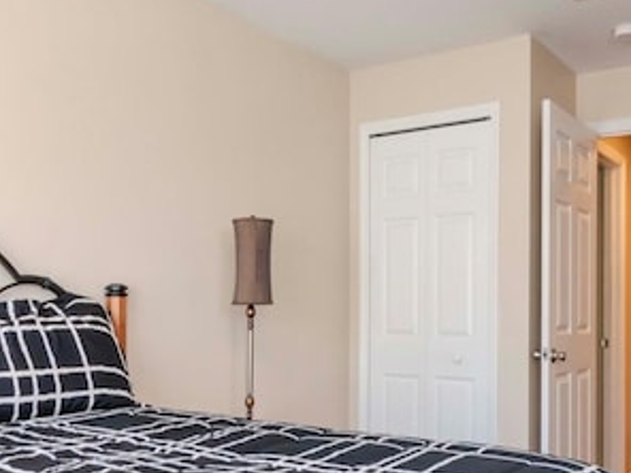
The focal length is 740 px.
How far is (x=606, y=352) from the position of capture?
447 cm

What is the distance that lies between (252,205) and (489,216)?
1128mm

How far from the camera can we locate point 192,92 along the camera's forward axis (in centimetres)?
321

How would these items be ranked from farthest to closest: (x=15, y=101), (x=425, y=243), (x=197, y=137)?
(x=425, y=243) → (x=197, y=137) → (x=15, y=101)

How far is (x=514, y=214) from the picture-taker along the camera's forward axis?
3.47 m

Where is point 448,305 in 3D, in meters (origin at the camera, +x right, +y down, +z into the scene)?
(0.67, 0.35, 3.66)

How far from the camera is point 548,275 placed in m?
3.27

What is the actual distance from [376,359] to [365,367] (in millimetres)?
80

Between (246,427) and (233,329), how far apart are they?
1.31 metres

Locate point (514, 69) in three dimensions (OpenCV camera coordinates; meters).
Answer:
(0.95, -0.78, 3.53)

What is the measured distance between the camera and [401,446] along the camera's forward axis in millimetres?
1689

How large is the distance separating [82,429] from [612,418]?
11.5ft

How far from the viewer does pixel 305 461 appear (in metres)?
1.54

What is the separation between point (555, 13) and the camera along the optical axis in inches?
128

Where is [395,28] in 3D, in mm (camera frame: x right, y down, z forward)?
(380, -946, 3526)

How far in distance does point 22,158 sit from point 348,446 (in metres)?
1.54

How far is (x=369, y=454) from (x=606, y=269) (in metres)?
3.47

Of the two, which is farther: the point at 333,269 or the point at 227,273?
the point at 333,269

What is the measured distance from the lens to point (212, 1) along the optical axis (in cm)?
329

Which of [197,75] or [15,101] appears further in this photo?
[197,75]

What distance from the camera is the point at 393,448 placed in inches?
65.5

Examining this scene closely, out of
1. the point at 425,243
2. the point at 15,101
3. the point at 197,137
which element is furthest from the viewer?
the point at 425,243

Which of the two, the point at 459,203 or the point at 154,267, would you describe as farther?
the point at 459,203
